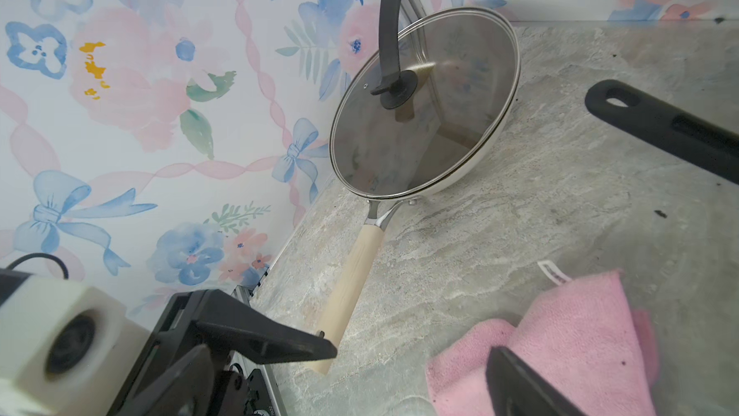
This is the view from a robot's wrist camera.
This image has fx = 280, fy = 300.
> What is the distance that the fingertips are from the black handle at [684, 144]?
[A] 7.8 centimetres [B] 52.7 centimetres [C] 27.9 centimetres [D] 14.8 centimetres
C
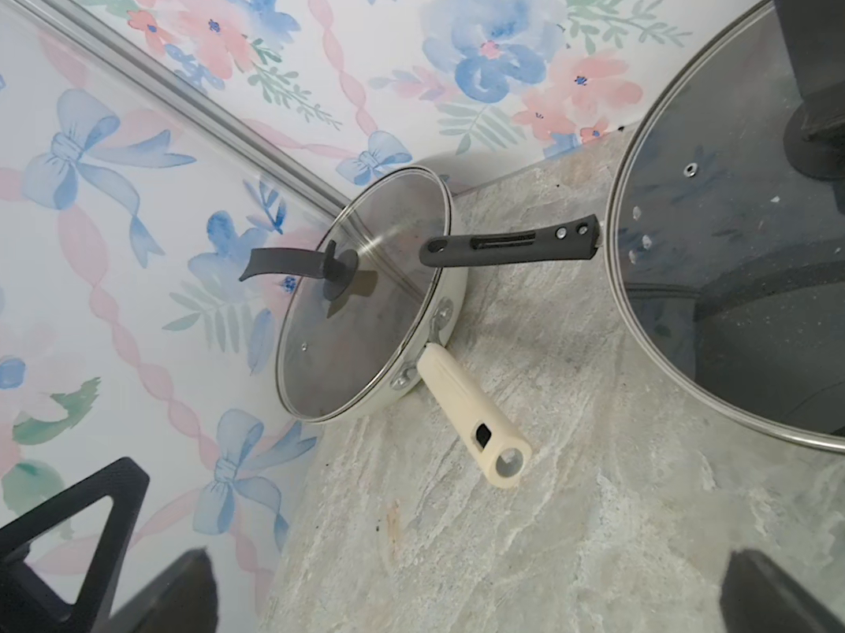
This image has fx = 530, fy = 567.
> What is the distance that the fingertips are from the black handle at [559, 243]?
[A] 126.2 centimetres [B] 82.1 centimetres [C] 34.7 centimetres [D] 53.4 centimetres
C
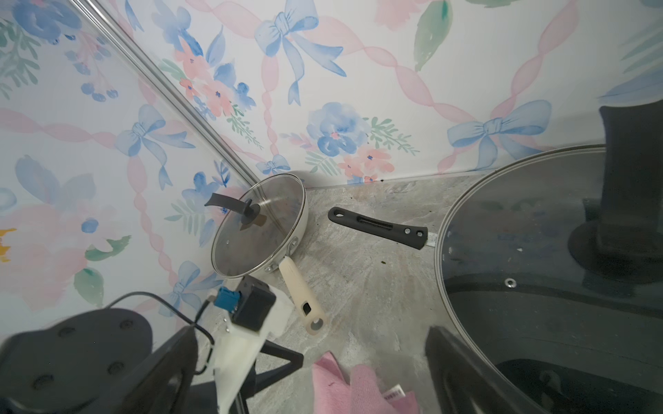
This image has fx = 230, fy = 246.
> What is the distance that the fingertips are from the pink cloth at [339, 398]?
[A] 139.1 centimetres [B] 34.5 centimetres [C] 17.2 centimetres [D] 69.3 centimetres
B
